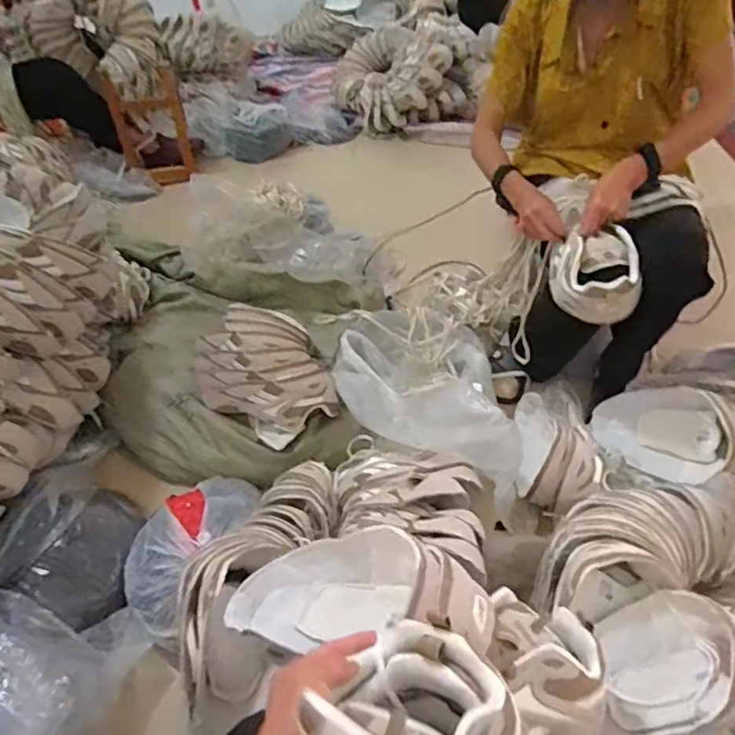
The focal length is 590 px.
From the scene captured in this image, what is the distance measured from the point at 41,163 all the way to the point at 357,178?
1.090 meters

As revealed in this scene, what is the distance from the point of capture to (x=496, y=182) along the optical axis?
1172 mm

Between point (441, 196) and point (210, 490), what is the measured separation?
1454 mm

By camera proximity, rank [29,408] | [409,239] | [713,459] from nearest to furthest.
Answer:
[713,459]
[29,408]
[409,239]

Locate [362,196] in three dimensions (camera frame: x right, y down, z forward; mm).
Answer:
(-18, -640, 2220)

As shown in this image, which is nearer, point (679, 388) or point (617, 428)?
point (679, 388)

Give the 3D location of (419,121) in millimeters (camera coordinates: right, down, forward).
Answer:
(216, -1011, 2441)

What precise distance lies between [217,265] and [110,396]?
42.9 cm

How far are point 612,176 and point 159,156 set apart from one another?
1917 millimetres

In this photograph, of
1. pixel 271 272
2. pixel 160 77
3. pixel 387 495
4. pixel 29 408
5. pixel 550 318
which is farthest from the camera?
pixel 160 77

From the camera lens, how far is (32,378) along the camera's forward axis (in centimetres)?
105.6

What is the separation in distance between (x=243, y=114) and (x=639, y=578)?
230.9 centimetres

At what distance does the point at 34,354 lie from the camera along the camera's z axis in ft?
3.484

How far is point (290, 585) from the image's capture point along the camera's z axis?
0.675 m

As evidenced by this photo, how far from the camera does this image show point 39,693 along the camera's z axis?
2.537 ft

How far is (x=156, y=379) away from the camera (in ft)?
4.218

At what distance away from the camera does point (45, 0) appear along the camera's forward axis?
7.200ft

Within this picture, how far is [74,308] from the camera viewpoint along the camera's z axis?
1094mm

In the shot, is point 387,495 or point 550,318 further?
point 550,318

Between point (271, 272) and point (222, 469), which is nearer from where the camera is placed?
point (222, 469)

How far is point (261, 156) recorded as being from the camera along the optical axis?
2.460m

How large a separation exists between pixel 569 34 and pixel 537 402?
27.09 inches

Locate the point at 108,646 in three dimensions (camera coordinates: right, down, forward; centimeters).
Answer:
(-40.7, 44.1, 93.3)
